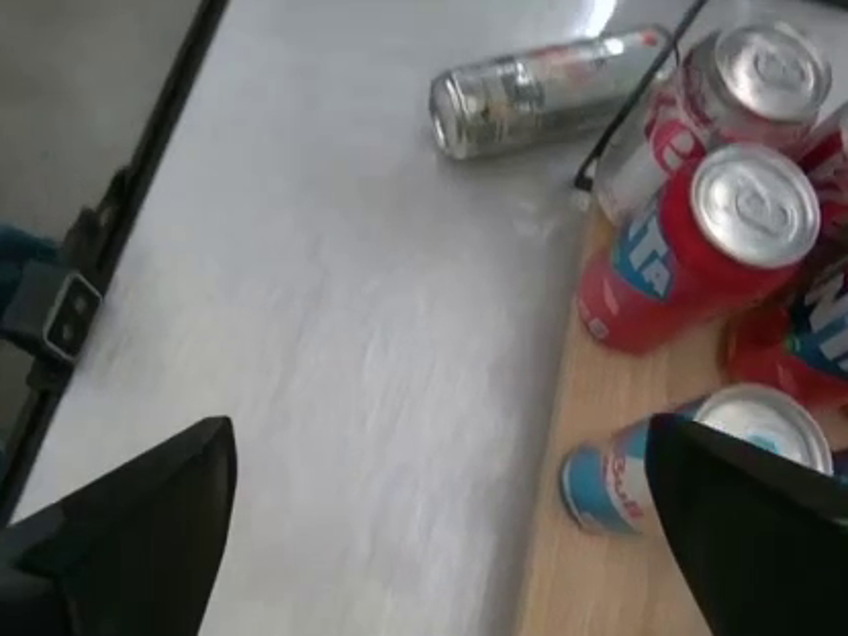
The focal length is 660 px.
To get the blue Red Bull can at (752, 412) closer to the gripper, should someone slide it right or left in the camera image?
left
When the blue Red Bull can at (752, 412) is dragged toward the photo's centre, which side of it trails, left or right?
right
